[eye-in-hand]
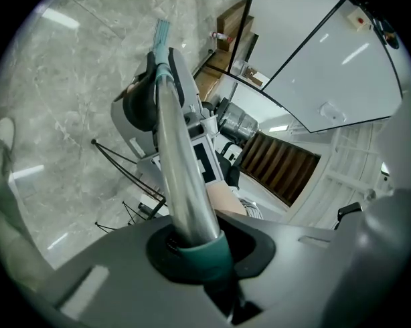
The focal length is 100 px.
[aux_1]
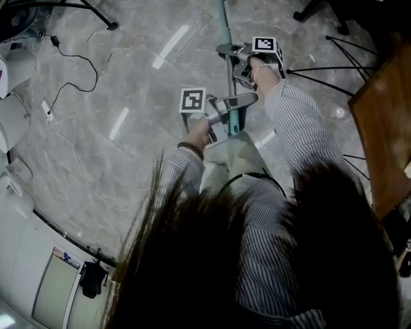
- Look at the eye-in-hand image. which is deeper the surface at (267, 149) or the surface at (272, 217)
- The surface at (267, 149).
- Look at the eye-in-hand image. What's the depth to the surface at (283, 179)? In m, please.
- 2.09 m.
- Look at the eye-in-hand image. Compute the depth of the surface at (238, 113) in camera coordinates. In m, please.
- 2.05 m.
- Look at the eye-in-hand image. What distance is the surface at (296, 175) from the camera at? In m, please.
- 1.85 m.
